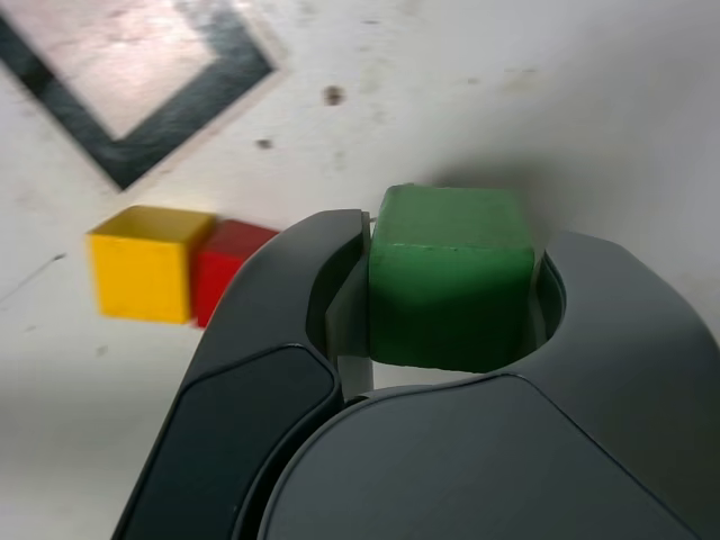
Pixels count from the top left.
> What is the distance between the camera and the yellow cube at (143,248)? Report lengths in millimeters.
around 186 millimeters
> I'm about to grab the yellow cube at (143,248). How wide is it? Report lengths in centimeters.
around 4.3 centimeters
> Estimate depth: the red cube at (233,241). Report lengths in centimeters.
around 20.2 centimeters
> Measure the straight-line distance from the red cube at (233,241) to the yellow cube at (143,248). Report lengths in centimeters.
around 3.8 centimeters
